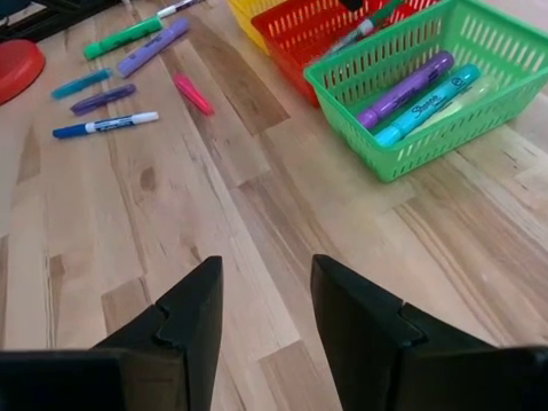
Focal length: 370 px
Input: Which is closer to the robot gripper's fingertips: the teal marker seen at (430, 103), or the green basket seen at (461, 26)?
Output: teal marker
Input: If the gripper stays where it is, which is closer to its fingertips, the purple marker seen at (133, 62) or the red basket seen at (301, 26)?
Output: red basket
